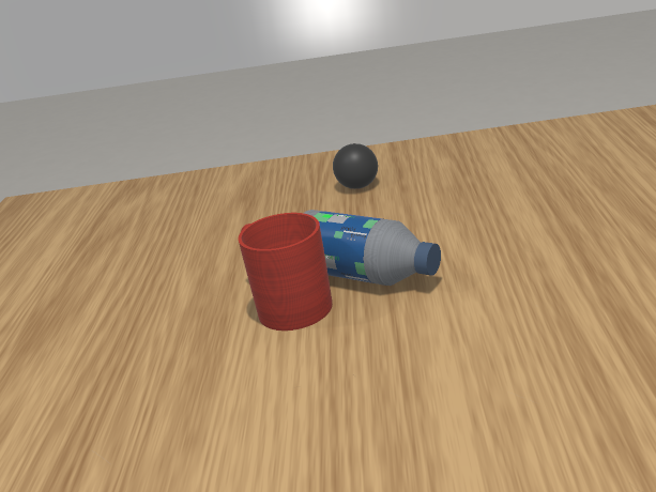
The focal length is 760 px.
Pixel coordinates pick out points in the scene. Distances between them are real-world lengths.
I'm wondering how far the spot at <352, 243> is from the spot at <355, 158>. About 22.9 centimetres.
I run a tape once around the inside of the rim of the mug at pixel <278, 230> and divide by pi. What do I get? About 6.7 centimetres.
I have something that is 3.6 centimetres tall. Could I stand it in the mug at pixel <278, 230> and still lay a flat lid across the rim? Yes.
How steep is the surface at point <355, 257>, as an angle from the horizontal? About 74 deg.
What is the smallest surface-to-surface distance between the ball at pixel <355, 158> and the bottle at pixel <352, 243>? About 14.0 centimetres.
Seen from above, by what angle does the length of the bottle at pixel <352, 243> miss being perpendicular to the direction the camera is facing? About 33 deg.
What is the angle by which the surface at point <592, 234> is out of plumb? About 90 deg.
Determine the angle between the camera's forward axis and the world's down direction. About 63 deg.
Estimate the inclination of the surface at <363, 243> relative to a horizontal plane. About 48 deg.
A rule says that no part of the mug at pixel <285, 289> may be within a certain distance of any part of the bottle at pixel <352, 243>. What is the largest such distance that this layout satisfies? About 0.6 centimetres.
